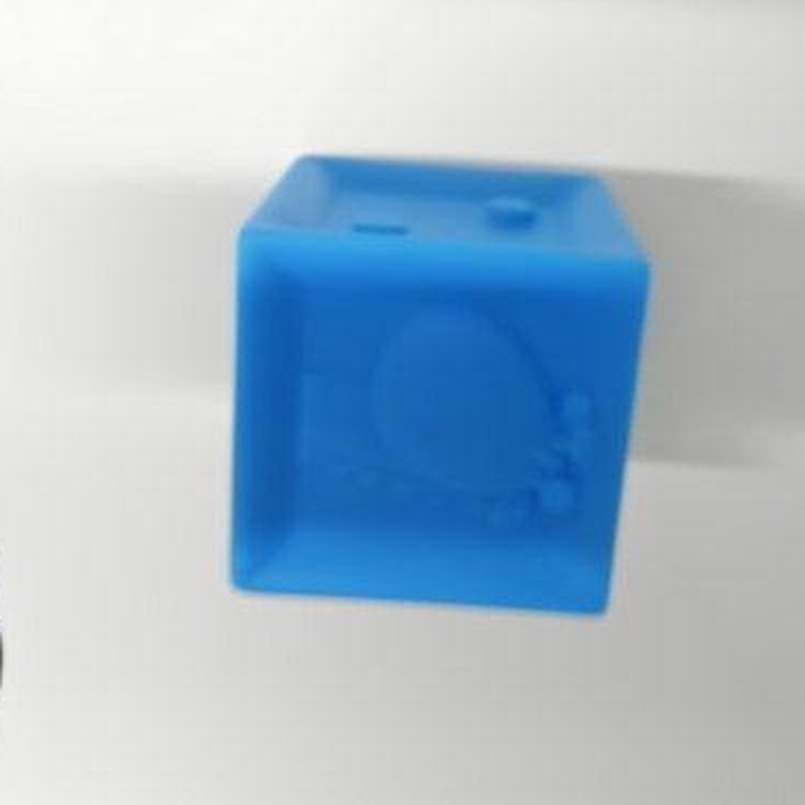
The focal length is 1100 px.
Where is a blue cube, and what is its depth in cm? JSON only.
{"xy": [441, 326], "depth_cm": 14.2}
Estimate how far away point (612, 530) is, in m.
0.150
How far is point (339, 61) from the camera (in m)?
0.184
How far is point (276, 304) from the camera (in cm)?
14.1
